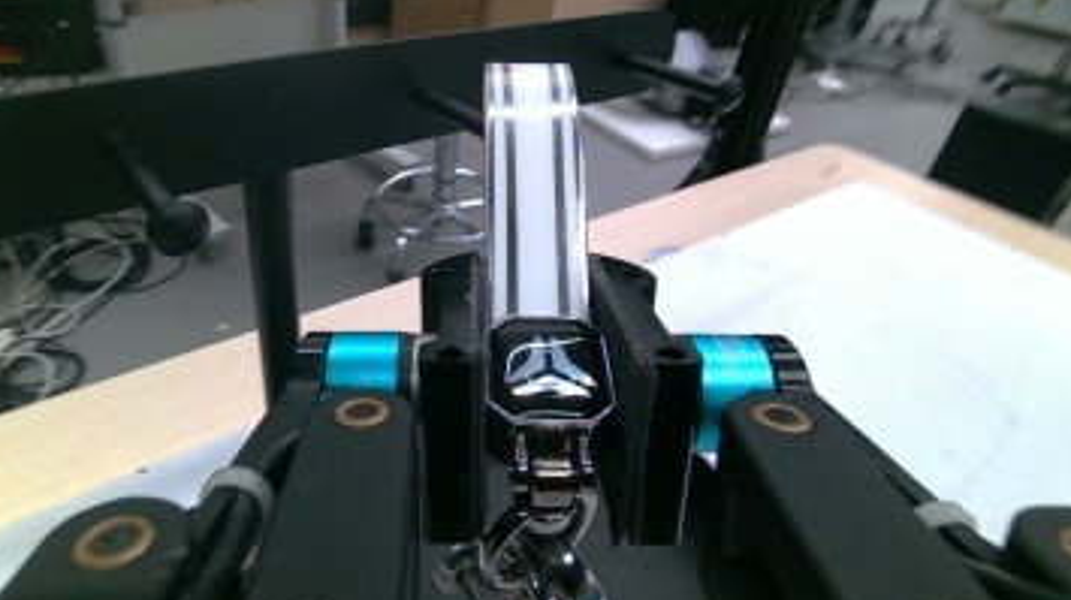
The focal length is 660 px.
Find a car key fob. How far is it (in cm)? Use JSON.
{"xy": [529, 236], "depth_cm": 10.1}
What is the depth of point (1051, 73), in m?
3.08
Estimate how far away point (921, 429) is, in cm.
33.2
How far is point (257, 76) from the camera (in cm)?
12.9
